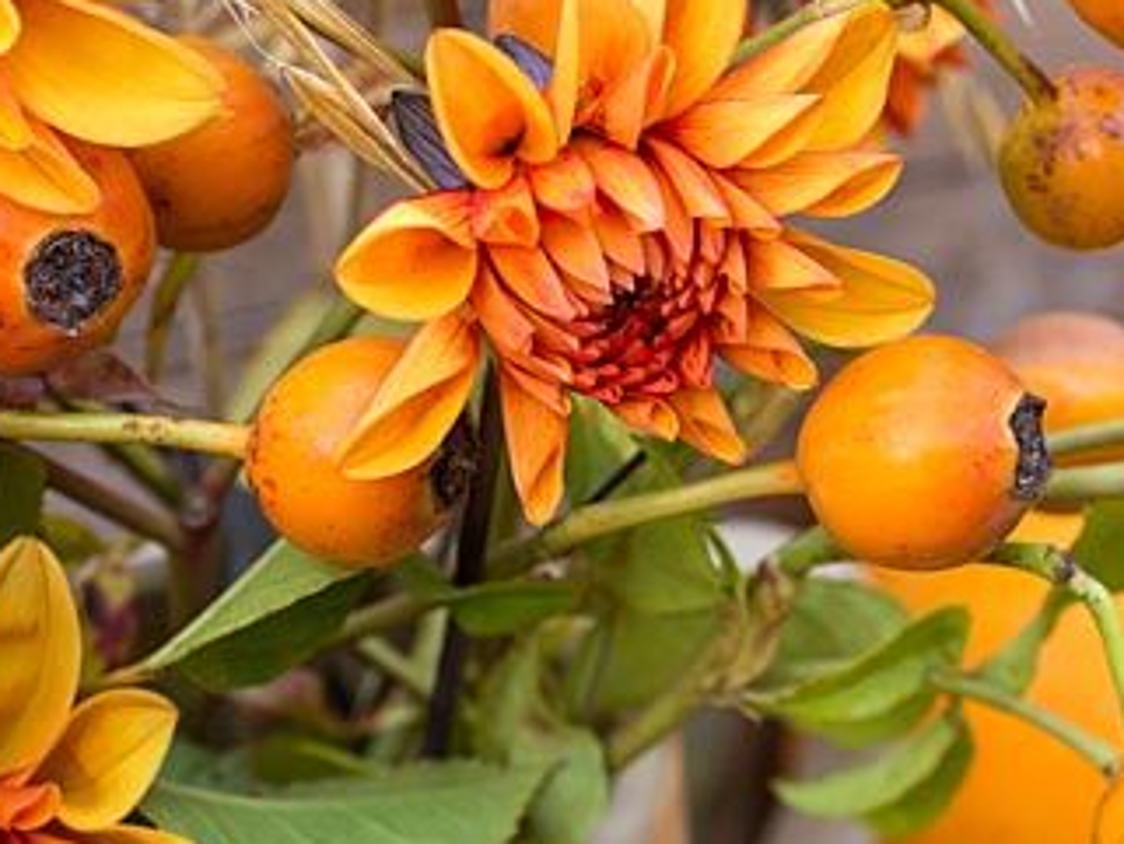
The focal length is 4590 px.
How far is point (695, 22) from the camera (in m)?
0.485
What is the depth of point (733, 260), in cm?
48.0
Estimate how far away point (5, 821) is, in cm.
50.8
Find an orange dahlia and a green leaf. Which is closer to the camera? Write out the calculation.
Orange dahlia: pixel (632, 215), depth ≈ 47.2 cm
Green leaf: pixel (355, 838), depth ≈ 55.1 cm
Depths: 47.2 < 55.1
Closer to the camera: orange dahlia
